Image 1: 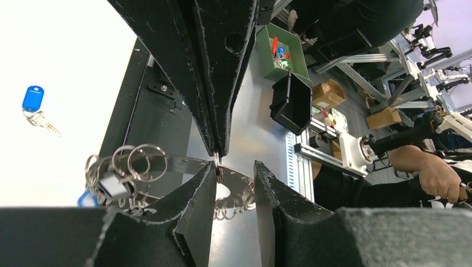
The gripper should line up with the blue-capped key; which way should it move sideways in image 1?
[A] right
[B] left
B

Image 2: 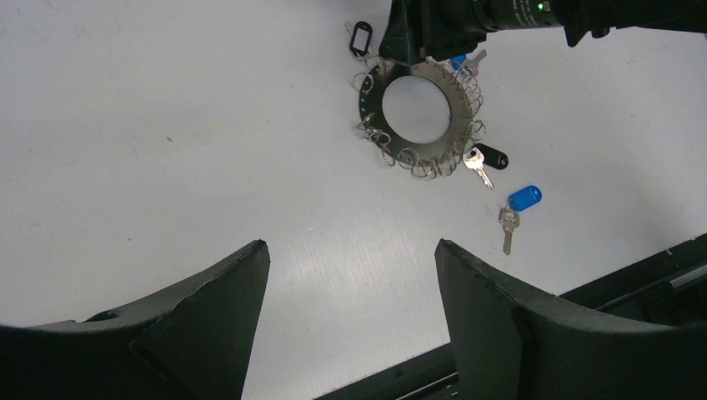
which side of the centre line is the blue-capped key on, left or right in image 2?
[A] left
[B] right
B

